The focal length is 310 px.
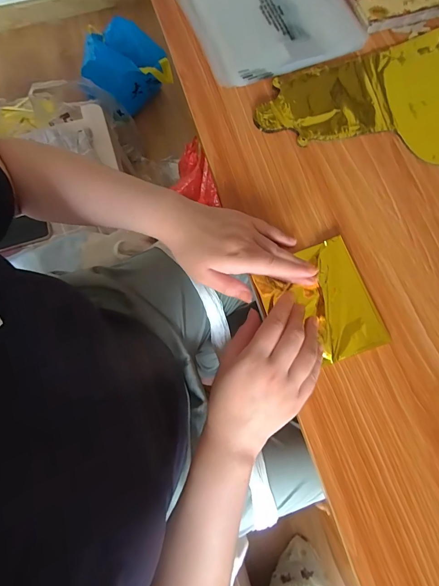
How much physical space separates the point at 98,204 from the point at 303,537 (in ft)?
3.56

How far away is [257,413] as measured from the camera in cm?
29.8

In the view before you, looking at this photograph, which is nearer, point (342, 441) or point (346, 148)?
point (342, 441)

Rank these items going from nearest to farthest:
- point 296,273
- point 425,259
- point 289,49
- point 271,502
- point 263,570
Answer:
point 296,273, point 425,259, point 289,49, point 271,502, point 263,570

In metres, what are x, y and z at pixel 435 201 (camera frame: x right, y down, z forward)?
(0.262, -0.111, 0.346)

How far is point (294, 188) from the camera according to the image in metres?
0.36

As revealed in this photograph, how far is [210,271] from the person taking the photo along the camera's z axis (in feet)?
1.05

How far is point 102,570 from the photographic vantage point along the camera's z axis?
223mm

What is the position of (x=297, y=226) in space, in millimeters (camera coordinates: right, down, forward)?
(93, -80, 356)

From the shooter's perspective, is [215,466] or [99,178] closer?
[215,466]

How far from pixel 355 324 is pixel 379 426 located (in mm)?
99

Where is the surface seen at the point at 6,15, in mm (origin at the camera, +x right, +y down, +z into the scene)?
(-937, -1234, 1323)

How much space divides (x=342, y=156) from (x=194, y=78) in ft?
0.73

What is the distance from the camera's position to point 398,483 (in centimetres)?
30.6

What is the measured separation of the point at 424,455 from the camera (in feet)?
1.00

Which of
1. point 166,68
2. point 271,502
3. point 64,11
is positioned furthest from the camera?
point 64,11

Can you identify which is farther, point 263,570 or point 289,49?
point 263,570

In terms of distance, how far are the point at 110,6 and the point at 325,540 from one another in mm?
2199

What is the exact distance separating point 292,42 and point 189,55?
0.14 m

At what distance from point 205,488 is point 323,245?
267 mm

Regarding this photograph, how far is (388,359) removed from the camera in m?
0.32

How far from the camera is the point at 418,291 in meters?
0.33

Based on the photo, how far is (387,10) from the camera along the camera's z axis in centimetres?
38.0
